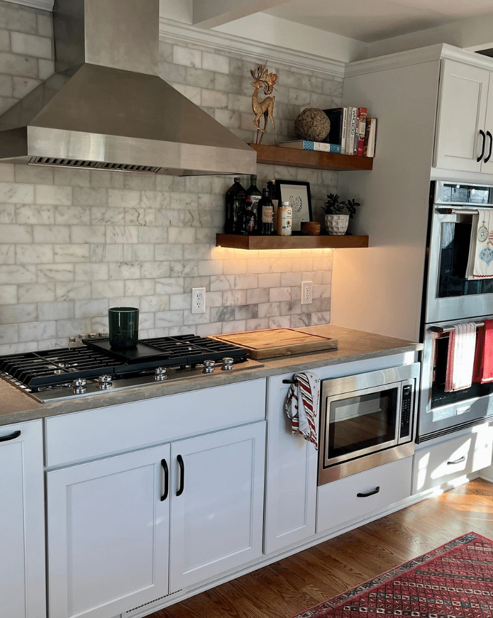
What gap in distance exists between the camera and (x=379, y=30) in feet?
10.9

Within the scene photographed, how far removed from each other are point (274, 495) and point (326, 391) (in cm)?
51

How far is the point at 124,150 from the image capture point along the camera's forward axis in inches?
84.6

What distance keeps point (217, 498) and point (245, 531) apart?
0.25 metres

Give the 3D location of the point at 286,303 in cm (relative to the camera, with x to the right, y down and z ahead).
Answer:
(22, -3, 347)

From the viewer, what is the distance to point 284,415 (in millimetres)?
2688

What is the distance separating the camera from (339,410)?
2.89m

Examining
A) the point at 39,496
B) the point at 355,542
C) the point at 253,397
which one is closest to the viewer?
the point at 39,496

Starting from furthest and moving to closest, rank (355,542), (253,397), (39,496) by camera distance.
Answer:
1. (355,542)
2. (253,397)
3. (39,496)

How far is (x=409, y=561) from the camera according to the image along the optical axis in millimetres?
2877

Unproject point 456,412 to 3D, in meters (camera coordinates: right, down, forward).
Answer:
(1.17, 0.58, 3.46)

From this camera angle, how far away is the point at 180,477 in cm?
234

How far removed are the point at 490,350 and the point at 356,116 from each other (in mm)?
1492

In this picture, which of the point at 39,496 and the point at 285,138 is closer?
the point at 39,496

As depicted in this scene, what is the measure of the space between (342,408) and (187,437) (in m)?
0.86

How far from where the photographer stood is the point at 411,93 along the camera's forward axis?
3160mm

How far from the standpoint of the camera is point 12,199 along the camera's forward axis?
2490 mm

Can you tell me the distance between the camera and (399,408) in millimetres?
3145

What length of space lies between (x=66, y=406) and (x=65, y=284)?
0.79 m

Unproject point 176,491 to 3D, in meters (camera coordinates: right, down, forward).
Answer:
(-0.26, 0.69, 2.35)

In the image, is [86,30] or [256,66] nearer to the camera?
[86,30]

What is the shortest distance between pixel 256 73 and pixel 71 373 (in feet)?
5.92
